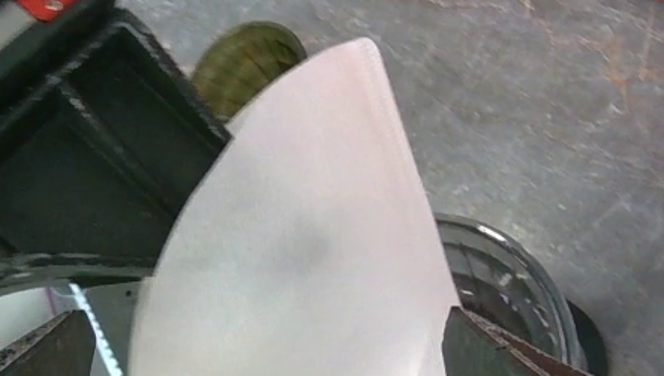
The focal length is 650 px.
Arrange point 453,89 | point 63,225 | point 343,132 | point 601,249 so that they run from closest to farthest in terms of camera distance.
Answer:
point 63,225, point 343,132, point 601,249, point 453,89

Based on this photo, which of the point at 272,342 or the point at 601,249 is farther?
the point at 601,249

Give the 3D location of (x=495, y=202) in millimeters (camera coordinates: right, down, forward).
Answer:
(109, 11, 448)

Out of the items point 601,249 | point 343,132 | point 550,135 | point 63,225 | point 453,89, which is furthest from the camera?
point 453,89

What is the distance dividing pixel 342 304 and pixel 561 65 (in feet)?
1.129

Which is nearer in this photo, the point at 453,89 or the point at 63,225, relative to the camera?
the point at 63,225

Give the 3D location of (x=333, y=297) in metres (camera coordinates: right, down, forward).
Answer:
(0.000, 0.028, 0.163)

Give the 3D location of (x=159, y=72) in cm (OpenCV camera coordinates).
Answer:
(-4.2, -2.8, 15.6)

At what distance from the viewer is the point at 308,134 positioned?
0.167 m

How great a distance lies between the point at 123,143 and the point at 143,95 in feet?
0.047

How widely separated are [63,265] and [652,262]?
1.183 ft

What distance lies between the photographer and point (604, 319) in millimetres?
401

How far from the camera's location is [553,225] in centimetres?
42.9

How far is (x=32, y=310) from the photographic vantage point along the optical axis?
624mm

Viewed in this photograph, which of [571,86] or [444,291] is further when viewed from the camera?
[571,86]

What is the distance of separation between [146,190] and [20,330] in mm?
564

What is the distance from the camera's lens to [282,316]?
158 millimetres

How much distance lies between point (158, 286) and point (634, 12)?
0.397 metres

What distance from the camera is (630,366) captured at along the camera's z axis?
388 mm

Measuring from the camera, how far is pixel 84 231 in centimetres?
14.9

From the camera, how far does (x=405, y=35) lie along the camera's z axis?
513 millimetres

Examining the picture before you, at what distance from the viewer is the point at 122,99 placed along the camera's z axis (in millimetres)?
157

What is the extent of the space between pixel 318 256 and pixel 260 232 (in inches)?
0.63
